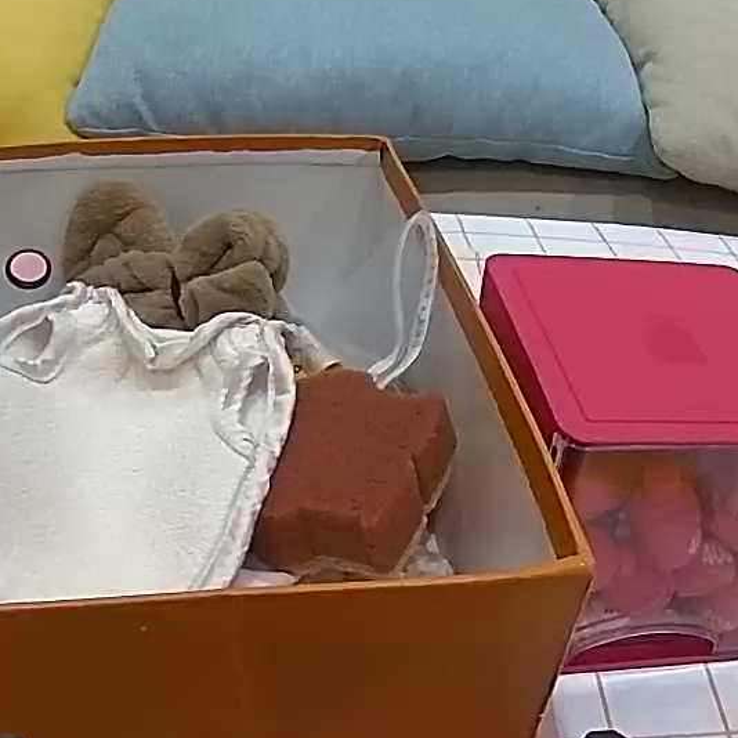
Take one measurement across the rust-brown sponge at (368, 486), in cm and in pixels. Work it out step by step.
True size ≈ 5.5 cm
Edges: (277, 459), (435, 506)
Apparent size = sqrt((435 - 277)^2 + (506 - 459)^2) = 165 px
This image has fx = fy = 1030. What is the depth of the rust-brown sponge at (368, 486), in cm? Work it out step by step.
Distance from the camera = focal length * true size / apparent size = 1030 * 5.5 / 165 = 34.3 cm
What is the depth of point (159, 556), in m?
0.326
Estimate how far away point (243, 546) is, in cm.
32.5
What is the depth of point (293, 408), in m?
0.366
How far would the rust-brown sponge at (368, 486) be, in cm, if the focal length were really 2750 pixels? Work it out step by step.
Distance from the camera = focal length * true size / apparent size = 2750 * 5.5 / 165 = 91.7 cm
